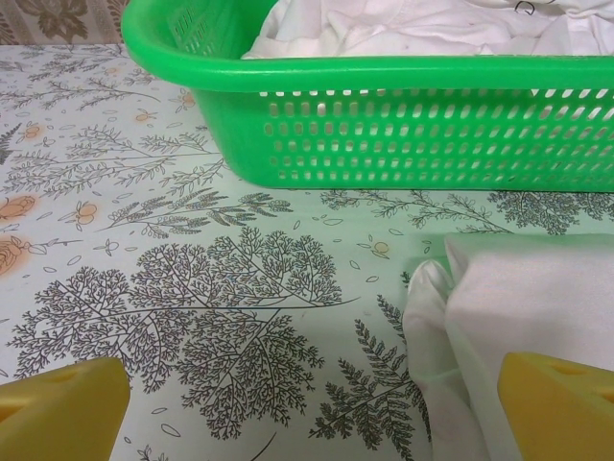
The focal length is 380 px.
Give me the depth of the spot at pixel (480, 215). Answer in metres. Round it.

0.22 meters

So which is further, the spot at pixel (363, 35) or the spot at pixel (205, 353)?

The spot at pixel (363, 35)

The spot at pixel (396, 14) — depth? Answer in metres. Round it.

0.25 meters

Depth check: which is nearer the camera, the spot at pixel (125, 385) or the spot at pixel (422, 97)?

The spot at pixel (125, 385)

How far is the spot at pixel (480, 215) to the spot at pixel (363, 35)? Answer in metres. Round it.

0.13 meters

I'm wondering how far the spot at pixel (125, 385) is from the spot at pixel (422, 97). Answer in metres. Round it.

0.15 meters

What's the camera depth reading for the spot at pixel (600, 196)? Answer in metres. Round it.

0.23 meters

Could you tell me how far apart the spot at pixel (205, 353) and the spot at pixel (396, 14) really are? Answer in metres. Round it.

0.24 meters

